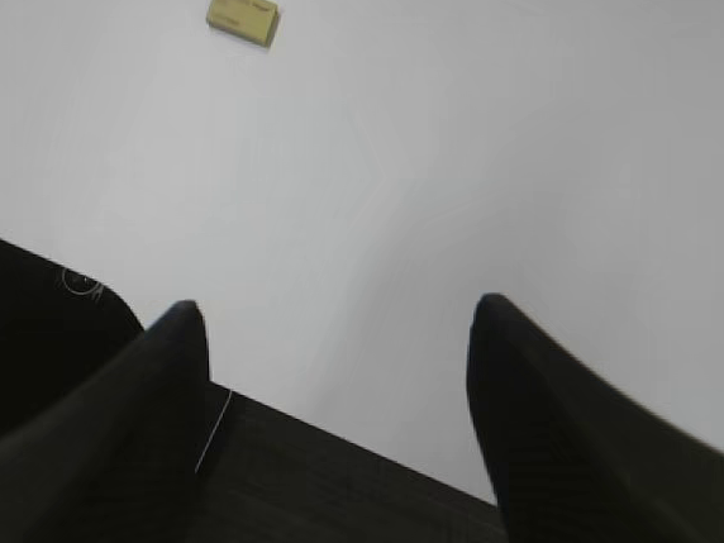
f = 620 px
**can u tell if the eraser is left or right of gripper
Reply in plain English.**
That's left.

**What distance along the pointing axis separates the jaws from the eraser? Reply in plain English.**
9.1 inches along the approach axis.

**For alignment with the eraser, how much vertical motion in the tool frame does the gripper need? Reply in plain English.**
Shift 1.4 inches up to line up.

